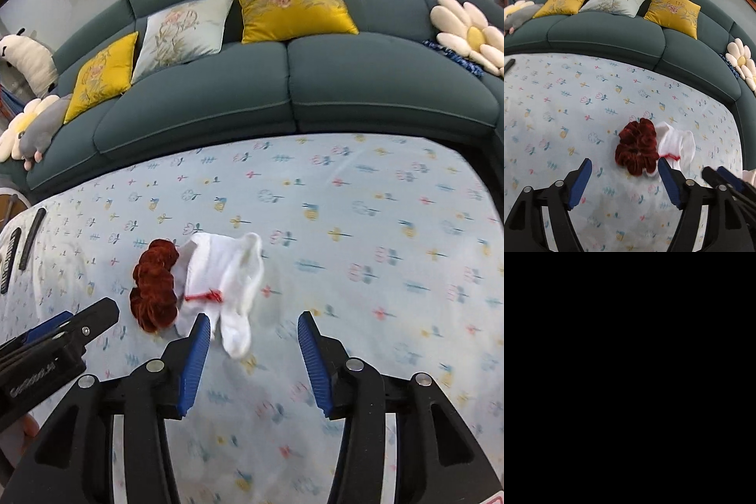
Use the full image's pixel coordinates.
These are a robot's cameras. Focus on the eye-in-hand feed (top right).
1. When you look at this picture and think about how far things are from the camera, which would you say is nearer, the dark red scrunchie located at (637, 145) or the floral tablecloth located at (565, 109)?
The dark red scrunchie.
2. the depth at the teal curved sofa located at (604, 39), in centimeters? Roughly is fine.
50 centimeters.
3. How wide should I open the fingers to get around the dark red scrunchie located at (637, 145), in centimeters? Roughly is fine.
6 centimeters or so.
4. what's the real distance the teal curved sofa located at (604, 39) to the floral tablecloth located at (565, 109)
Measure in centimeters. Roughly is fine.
They're about 52 centimeters apart.
